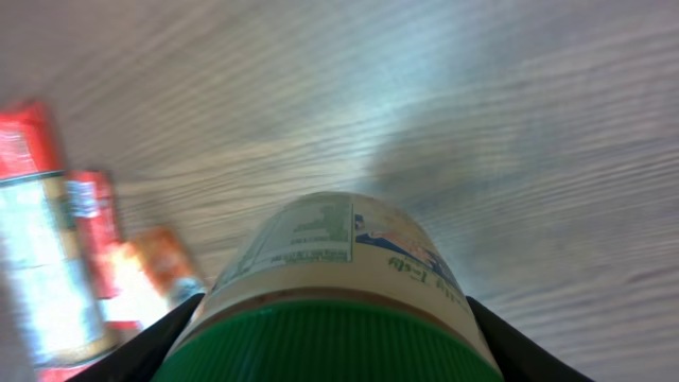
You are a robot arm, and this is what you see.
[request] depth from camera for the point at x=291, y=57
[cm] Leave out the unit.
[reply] 26.4
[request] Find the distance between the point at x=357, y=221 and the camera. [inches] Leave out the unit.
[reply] 3.4
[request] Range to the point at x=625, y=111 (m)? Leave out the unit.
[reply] 0.225
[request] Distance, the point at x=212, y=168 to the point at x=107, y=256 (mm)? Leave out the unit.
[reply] 139
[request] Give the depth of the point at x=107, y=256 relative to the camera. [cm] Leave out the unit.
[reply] 32.1
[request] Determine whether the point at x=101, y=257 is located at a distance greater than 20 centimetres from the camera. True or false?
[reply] True
